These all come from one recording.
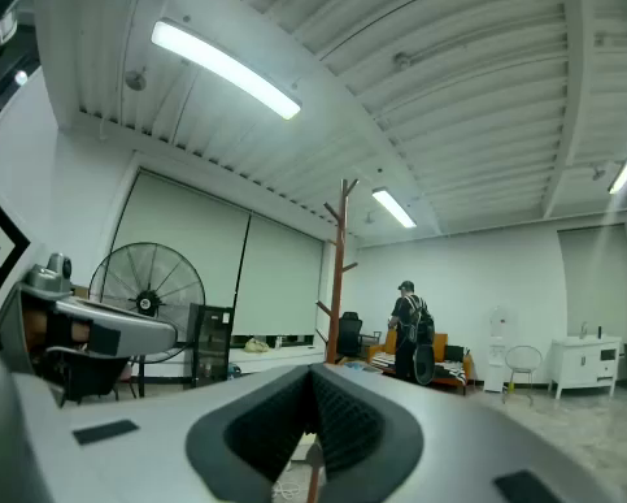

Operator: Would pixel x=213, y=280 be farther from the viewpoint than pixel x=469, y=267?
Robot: no
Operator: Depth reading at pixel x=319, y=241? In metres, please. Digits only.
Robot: 4.19
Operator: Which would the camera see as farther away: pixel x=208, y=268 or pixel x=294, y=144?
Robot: pixel x=208, y=268
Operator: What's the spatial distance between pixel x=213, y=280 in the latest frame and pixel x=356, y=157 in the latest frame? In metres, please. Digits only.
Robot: 2.47
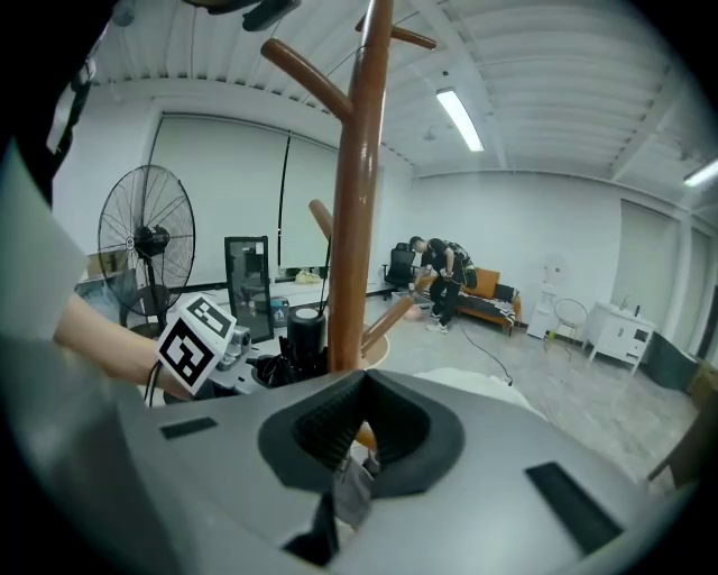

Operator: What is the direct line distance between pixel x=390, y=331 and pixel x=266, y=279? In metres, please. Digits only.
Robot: 1.55
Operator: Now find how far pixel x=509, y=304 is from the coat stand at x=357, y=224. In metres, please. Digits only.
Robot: 3.19
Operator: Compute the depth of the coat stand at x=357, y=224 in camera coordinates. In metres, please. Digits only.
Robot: 0.12
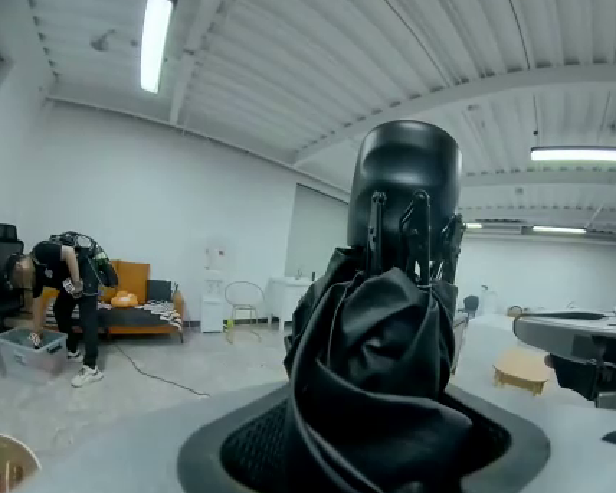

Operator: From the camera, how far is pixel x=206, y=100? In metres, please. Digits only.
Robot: 2.48
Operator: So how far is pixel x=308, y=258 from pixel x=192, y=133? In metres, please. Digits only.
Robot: 2.80
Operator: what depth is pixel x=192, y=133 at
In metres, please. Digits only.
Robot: 2.99
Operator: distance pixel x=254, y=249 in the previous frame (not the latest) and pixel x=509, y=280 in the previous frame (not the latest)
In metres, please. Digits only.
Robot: 3.68
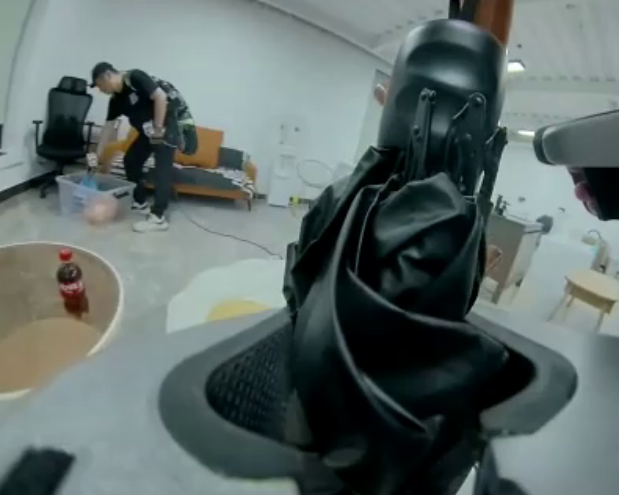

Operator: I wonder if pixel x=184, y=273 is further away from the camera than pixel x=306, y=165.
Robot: no
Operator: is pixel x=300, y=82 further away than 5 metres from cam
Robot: no
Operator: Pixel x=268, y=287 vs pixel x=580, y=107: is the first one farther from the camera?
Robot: no
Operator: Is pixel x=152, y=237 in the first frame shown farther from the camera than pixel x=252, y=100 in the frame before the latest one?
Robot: no
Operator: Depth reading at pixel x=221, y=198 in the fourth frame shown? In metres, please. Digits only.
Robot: 3.08
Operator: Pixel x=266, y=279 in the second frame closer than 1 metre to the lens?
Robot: no
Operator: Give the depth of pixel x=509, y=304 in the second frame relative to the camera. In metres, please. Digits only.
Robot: 2.25
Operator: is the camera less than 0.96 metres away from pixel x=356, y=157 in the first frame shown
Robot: no
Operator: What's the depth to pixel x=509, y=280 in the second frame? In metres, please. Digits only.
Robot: 2.43
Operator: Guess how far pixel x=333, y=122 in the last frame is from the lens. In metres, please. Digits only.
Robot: 3.29
